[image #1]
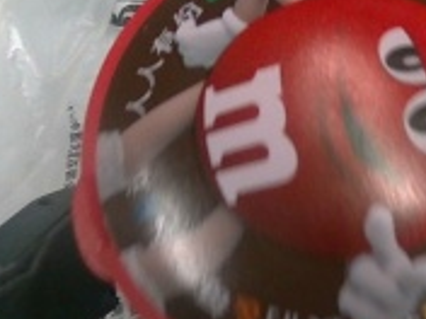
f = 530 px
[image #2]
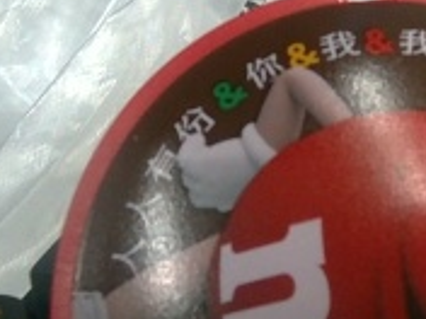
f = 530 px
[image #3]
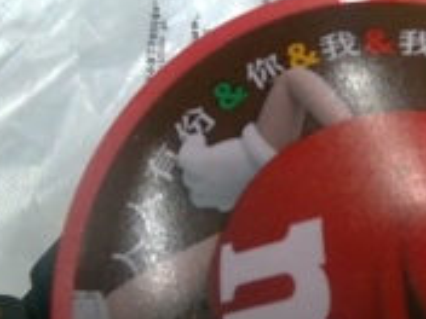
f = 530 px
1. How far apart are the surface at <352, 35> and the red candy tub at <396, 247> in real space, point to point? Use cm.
2.0 centimeters.
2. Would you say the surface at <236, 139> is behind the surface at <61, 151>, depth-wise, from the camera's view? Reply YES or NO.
NO.
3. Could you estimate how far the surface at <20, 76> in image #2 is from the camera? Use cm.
19.4 centimeters.
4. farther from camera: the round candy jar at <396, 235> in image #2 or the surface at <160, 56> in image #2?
The surface at <160, 56> in image #2.
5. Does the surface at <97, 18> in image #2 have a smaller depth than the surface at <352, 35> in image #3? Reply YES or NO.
NO.
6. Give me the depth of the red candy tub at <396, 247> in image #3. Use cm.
4.1 centimeters.
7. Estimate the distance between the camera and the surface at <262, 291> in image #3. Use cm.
4.3 centimeters.
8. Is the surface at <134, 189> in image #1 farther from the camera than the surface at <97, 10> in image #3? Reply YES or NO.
NO.
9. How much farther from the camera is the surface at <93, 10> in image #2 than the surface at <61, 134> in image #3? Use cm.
3.2 centimeters.
